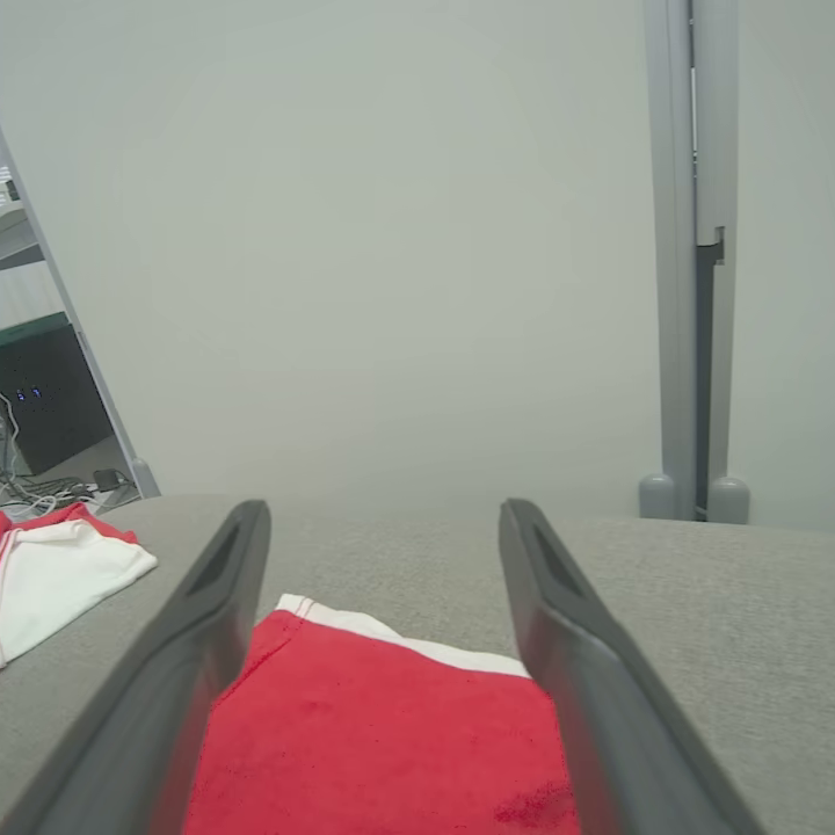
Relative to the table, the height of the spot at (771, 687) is 0.0cm.
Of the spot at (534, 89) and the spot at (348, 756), the spot at (534, 89) is higher.
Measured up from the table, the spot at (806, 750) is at 0.0cm.
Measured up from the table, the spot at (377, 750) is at 3.9cm.
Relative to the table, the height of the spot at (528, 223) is 19.9cm.
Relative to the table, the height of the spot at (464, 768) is 3.7cm.
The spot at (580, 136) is 26.8cm above the table.
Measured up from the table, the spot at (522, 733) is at 3.5cm.
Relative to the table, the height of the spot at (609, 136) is 26.2cm.
